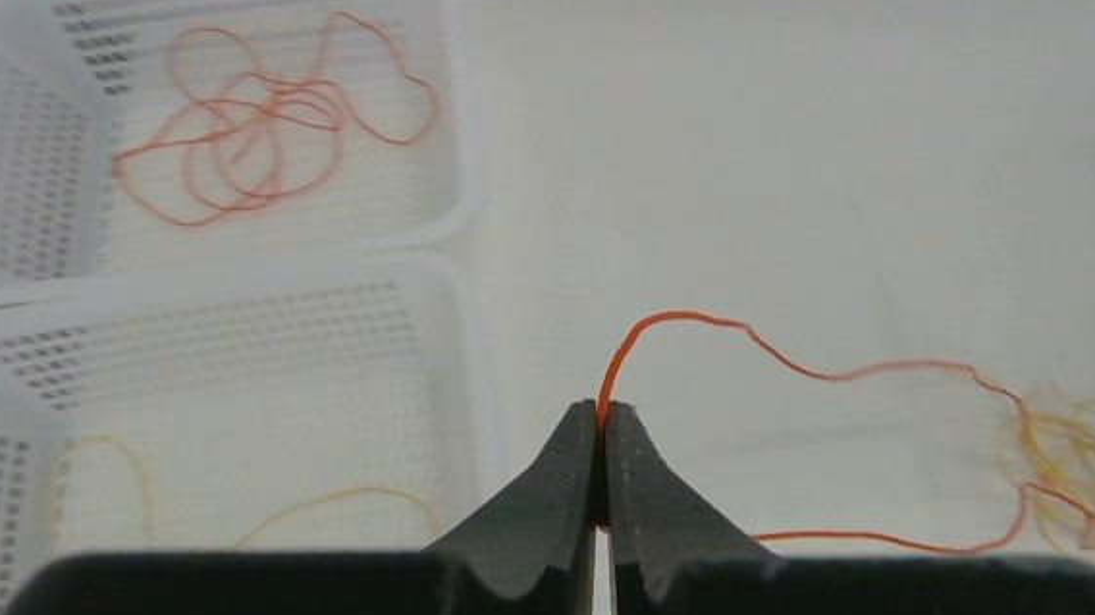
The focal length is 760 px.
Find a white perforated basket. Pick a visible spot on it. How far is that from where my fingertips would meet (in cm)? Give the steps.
Where the fingertips would meet: at (577, 421), depth: about 14.9 cm
White perforated basket: at (286, 384), depth: about 53.7 cm
Ahead = object depth - fingertip depth = 53.7 - 14.9 = 38.8 cm
Right of the fingertips: about -21.0 cm
Down from the fingertips: about 1.6 cm
Distance = sqrt(ahead^2 + right^2 + down^2) = sqrt(38.8^2 + (-21.0)^2 + 1.6^2) = 44.1 cm
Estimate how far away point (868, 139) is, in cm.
62.3
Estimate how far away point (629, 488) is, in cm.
9.7
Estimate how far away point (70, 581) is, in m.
0.033
